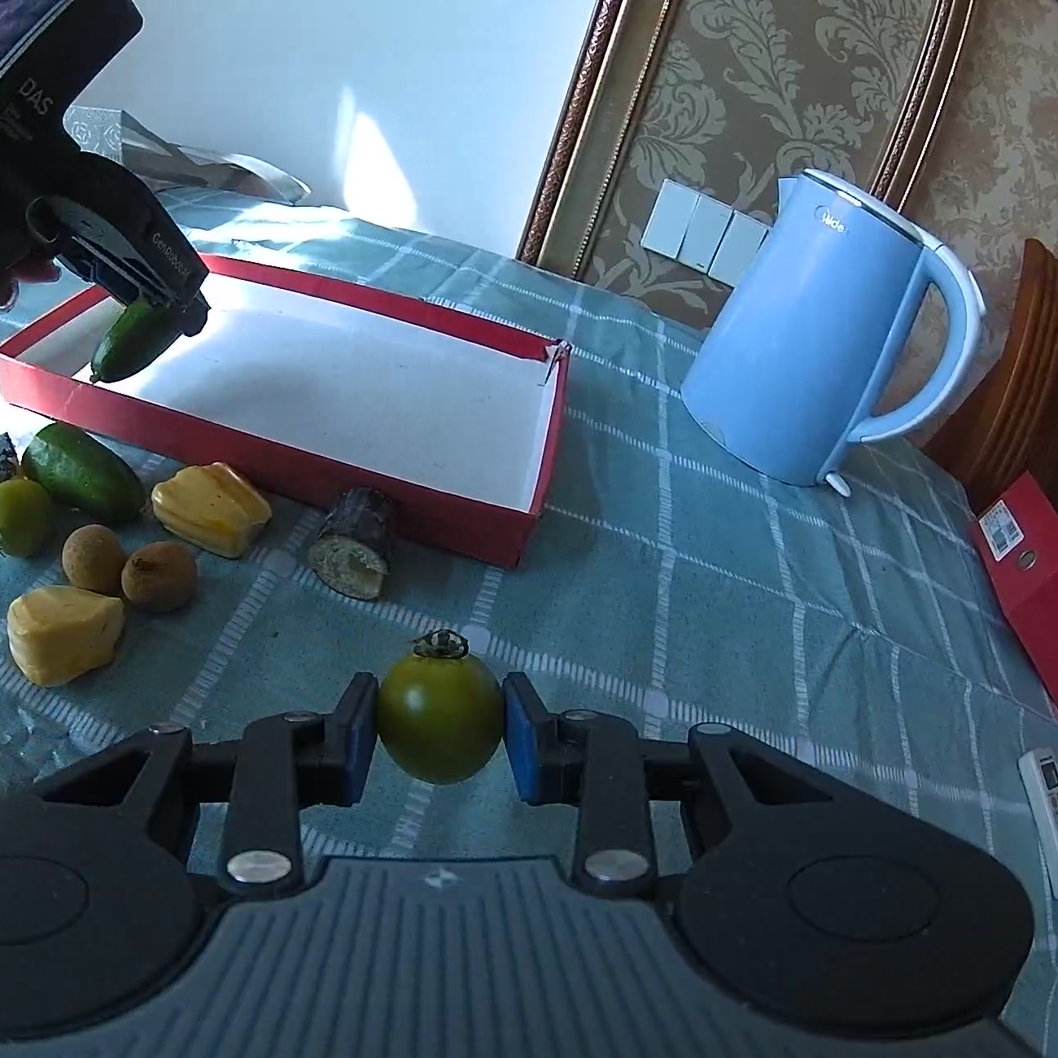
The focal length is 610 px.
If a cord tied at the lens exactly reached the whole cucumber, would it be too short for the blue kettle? yes
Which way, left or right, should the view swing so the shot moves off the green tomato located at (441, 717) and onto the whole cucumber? left
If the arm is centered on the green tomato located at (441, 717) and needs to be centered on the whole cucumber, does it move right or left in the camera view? left
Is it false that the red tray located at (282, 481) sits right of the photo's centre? yes
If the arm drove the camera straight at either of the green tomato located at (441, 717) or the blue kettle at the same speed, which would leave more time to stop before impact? the blue kettle
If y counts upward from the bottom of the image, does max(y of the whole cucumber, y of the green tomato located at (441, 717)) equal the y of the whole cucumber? yes
